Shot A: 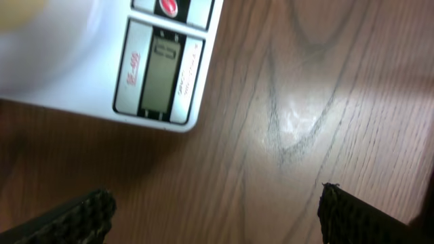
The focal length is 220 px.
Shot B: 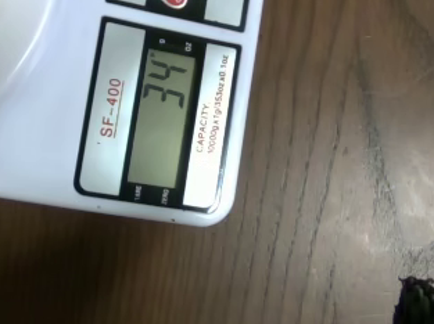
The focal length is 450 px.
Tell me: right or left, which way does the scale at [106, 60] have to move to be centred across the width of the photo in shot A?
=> right
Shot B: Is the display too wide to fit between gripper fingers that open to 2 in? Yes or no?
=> no
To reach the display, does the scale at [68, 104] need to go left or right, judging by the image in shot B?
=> right
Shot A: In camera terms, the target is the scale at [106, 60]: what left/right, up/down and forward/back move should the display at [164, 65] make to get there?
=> left 1.5 in; up 0.0 in; back 0.4 in
